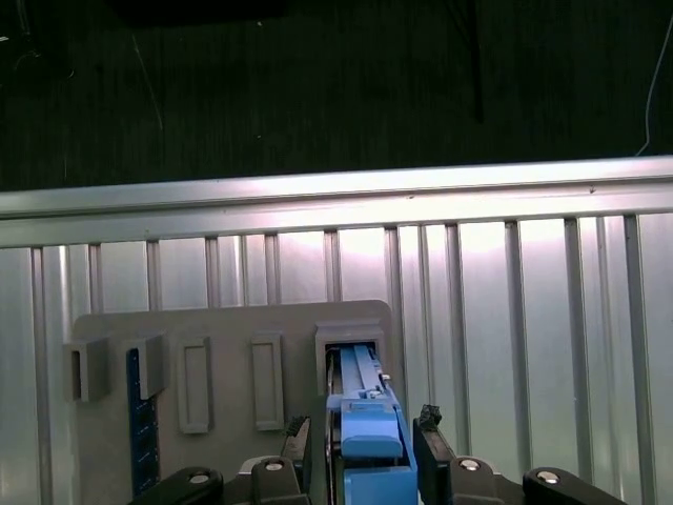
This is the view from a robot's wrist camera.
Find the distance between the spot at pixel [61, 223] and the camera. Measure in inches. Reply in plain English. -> The spot at pixel [61, 223] lies at roughly 10.8 inches from the camera.
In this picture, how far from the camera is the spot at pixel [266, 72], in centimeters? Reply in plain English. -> The spot at pixel [266, 72] appears at a camera distance of 107.8 centimeters.
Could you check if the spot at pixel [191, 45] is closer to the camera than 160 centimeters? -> yes
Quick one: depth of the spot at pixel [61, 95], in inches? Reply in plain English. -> The estimated depth of the spot at pixel [61, 95] from the camera is 42.9 inches.
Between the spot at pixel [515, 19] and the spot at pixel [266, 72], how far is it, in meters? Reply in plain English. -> The real-world distance between the spot at pixel [266, 72] and the spot at pixel [515, 19] is approximately 0.675 meters.
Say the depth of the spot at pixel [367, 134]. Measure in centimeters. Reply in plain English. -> Relative to the camera, the spot at pixel [367, 134] sits at a depth of 107.5 centimeters.
